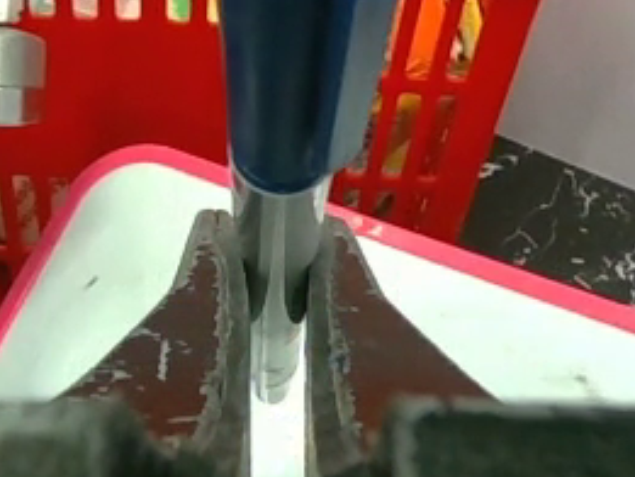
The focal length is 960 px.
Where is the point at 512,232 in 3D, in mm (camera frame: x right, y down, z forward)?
(115, -5, 570)

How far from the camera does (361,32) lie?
0.069 meters

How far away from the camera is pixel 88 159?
0.385 meters

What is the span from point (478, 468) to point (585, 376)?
0.659ft

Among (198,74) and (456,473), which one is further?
(198,74)

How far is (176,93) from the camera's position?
363 mm

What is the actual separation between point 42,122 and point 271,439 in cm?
19.4

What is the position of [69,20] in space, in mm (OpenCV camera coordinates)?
(-91, -80, 340)

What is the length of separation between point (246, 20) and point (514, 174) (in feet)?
1.862

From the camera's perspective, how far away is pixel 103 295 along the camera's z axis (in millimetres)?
273

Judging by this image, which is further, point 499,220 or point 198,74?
point 499,220

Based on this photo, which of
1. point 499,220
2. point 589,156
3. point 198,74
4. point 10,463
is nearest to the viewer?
point 10,463

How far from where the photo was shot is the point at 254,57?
0.240 ft

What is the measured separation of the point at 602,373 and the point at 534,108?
0.423m

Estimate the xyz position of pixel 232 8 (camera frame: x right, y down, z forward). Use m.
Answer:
(-0.006, -0.017, 0.068)

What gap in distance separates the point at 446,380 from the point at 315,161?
0.076 feet

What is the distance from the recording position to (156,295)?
261 mm

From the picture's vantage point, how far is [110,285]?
273 mm

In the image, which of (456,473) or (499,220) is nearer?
(456,473)

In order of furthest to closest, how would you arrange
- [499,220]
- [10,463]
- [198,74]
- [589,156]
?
[589,156] → [499,220] → [198,74] → [10,463]

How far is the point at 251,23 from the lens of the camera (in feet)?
0.224

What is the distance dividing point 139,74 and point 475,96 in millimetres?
130

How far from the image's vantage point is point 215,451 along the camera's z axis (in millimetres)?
79
